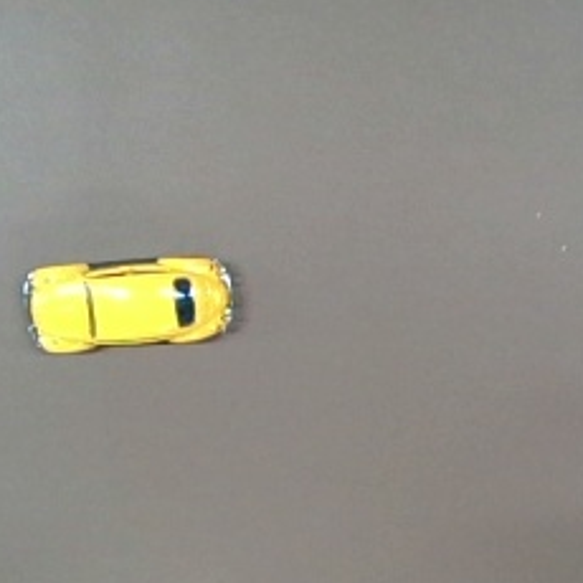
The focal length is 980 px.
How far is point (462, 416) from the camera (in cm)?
56.0
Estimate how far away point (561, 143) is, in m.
0.532
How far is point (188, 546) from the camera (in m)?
0.573
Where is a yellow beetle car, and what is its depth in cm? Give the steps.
Location: (125, 302)
Edges: (28, 313), (232, 294)
Size in the image = √((232 − 28)² + (313 − 294)²) = 205 px
Physical size ≈ 10.9 cm
Depth = focal length × physical size / size in the image = 980 × 10.9 / 205 = 52.1 cm
